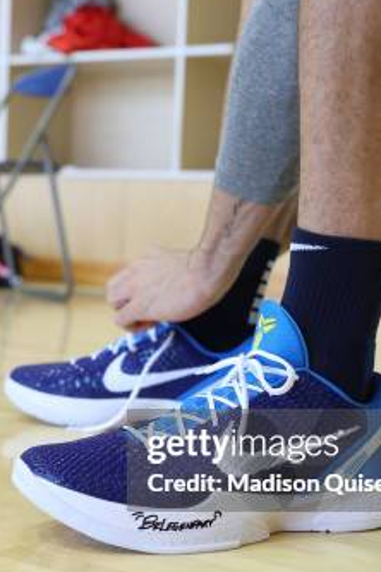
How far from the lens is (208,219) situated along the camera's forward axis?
42.9 inches

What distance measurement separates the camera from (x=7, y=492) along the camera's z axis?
0.87 metres

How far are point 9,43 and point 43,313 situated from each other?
185cm

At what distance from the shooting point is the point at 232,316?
1.11 m

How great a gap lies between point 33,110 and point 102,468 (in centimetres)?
371

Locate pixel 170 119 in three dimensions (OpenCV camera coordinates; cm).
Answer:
(-8, -67, 434)

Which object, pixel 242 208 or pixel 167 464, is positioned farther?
pixel 242 208

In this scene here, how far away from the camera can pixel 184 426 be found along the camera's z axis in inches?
29.2

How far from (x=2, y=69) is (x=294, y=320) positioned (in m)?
3.66

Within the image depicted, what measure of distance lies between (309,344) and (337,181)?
4.5 inches

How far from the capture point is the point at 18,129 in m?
4.20

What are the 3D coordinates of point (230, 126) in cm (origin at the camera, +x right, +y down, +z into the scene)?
(4, -15, 103)

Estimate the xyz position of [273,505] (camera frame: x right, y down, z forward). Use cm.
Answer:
(6, 15, 76)

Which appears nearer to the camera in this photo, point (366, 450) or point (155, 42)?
point (366, 450)

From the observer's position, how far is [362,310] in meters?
0.75

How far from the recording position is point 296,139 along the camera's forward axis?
101 cm

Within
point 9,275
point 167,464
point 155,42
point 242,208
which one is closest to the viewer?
point 167,464

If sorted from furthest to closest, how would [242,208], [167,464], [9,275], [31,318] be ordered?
[9,275] > [31,318] > [242,208] > [167,464]

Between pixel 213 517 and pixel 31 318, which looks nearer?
pixel 213 517

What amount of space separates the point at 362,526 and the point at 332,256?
0.67ft

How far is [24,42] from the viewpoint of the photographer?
4194 millimetres

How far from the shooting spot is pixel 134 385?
3.58 feet

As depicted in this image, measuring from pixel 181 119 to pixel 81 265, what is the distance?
65 cm
